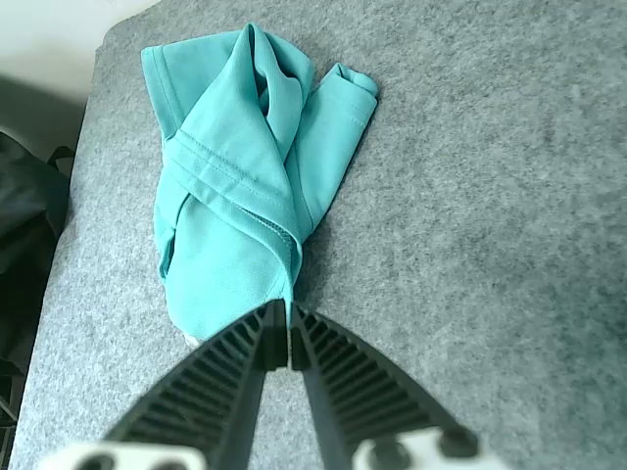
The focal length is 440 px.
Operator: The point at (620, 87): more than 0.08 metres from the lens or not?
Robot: Yep.
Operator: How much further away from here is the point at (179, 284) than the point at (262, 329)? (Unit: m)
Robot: Measured from the camera, the point at (179, 284) sits behind the point at (262, 329) by 0.152 metres.
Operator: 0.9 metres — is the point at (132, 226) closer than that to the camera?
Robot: Yep.
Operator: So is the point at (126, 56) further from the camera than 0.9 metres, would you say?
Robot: Nope.
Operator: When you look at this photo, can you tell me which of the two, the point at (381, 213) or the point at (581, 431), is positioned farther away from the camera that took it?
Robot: Of the point at (381, 213) and the point at (581, 431), the more distant from the viewpoint is the point at (381, 213).
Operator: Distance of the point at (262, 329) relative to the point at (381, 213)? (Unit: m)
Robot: The point at (381, 213) and the point at (262, 329) sit about 0.135 metres from each other.
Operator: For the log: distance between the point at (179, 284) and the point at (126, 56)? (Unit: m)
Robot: As the crow flies, the point at (179, 284) to the point at (126, 56) is 0.333 metres.
